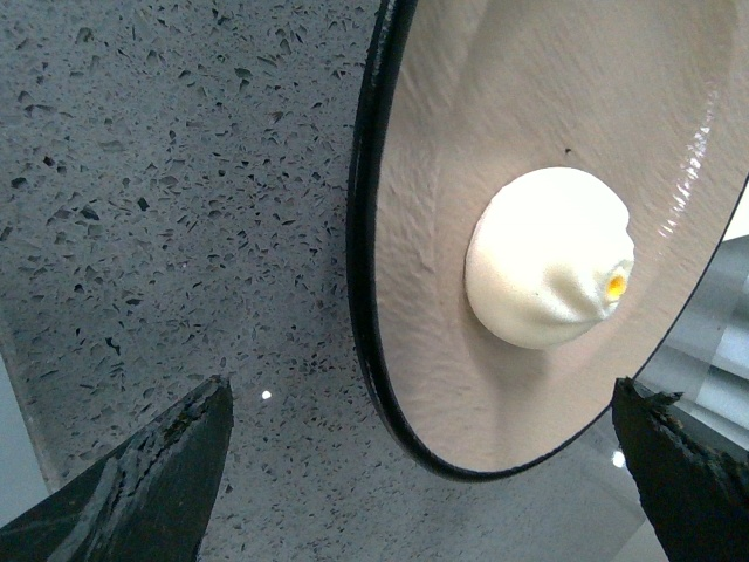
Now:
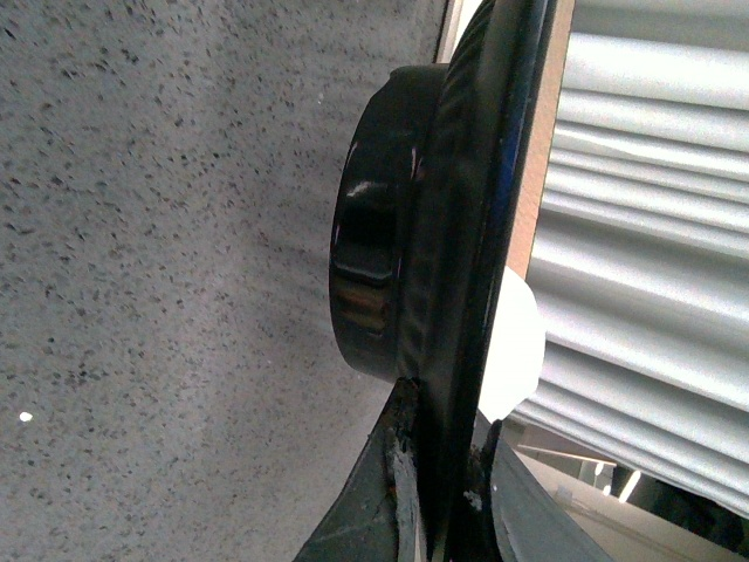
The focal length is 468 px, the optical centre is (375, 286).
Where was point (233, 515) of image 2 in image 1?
[423, 535]
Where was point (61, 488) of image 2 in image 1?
[284, 469]
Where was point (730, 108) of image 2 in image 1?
out of view
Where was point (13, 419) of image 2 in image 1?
[257, 396]
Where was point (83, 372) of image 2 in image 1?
[315, 363]
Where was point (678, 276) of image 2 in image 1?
out of view
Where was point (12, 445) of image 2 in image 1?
[253, 419]
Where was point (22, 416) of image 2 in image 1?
[264, 394]
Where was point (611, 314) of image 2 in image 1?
out of view
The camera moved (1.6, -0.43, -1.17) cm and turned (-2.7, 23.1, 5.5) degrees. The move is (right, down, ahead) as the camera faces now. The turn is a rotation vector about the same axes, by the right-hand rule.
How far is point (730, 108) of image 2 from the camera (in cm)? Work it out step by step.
In image 1: out of view, so can't triangulate
Depth by eye ≈ 49.3 cm
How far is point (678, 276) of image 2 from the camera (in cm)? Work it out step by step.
In image 1: out of view, so can't triangulate
Depth by eye ≈ 57.2 cm
